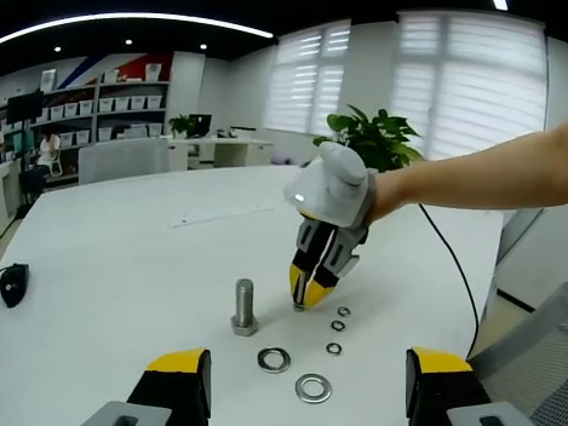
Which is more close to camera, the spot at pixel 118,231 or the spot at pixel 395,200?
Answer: The spot at pixel 395,200.
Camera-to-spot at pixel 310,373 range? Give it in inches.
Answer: 9.0 inches.
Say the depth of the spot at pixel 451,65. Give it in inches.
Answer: 69.6 inches.
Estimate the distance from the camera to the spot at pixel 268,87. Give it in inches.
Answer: 156.3 inches.
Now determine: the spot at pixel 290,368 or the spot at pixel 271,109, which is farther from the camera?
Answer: The spot at pixel 271,109.
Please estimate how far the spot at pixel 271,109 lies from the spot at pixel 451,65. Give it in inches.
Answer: 109.2 inches.
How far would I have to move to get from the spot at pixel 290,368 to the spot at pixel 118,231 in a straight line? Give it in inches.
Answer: 18.1 inches.
